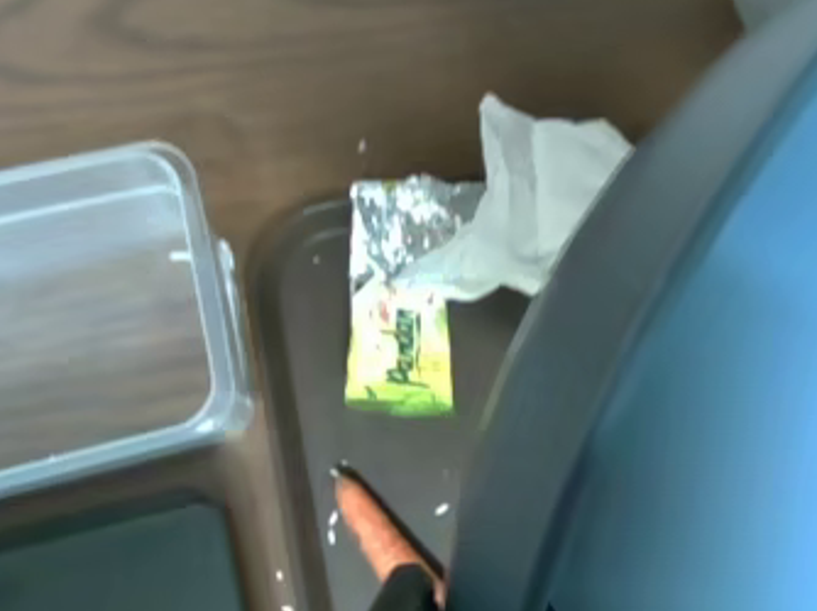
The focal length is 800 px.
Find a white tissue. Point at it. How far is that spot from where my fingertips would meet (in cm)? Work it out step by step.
Where the fingertips would meet: at (457, 604), depth ≈ 9.5 cm
White tissue: at (549, 155), depth ≈ 41.4 cm
Forward = object depth - fingertip depth = 41.4 - 9.5 = 31.9 cm
Right of the fingertips ≈ 4.4 cm
Down from the fingertips ≈ -12.1 cm
Total distance = sqrt(forward^2 + right^2 + down^2) = sqrt(31.9^2 + 4.4^2 + (-12.1)^2) = 34.4 cm
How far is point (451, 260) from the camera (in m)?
0.416
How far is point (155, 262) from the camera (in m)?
0.434
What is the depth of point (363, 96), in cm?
46.2
